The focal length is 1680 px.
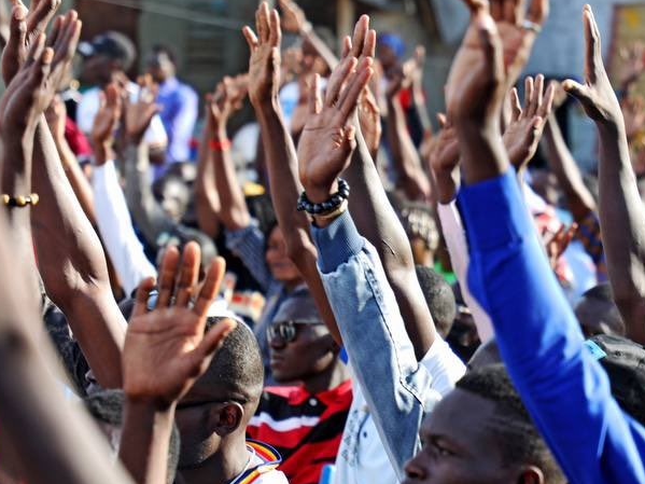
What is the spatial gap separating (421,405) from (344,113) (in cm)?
75

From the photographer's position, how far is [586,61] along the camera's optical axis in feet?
13.9

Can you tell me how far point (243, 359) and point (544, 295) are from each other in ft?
4.98

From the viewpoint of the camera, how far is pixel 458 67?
8.31ft

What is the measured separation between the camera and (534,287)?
2.54 meters

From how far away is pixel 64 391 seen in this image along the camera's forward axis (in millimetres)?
1890

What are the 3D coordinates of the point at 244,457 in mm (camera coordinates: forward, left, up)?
(3882, 178, -495)

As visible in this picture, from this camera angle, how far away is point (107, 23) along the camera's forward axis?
16.9m

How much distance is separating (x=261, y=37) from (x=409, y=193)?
3.75 meters

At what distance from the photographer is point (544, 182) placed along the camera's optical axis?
34.7ft

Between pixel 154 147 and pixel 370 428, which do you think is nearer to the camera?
pixel 370 428

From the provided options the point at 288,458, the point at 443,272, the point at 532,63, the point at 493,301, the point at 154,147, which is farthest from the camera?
the point at 532,63

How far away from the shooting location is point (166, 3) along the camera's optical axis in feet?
56.4

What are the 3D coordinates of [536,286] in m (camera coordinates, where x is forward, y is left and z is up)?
(2.54, -0.33, -0.07)

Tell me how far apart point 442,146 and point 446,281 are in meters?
0.78

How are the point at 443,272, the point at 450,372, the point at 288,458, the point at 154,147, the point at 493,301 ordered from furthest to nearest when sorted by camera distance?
the point at 154,147
the point at 443,272
the point at 288,458
the point at 450,372
the point at 493,301

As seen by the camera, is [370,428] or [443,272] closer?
[370,428]

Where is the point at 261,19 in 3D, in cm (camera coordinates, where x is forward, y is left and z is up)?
(473, 17, 62)

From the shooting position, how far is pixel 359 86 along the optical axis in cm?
398

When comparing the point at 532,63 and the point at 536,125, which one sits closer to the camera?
the point at 536,125

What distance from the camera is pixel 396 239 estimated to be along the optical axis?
4259 millimetres

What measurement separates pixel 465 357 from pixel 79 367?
54.0 inches

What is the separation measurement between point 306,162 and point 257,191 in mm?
5769
